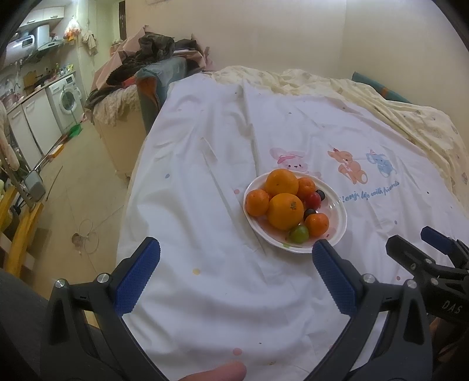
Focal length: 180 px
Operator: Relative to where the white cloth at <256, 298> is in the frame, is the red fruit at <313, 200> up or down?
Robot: up
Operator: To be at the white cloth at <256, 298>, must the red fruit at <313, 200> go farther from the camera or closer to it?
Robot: closer
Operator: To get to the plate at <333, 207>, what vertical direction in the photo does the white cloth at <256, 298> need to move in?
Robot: up
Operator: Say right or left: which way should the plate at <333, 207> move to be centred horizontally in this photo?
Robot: left
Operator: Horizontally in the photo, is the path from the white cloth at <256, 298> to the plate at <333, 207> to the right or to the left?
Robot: right
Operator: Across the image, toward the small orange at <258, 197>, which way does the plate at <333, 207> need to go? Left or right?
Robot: left
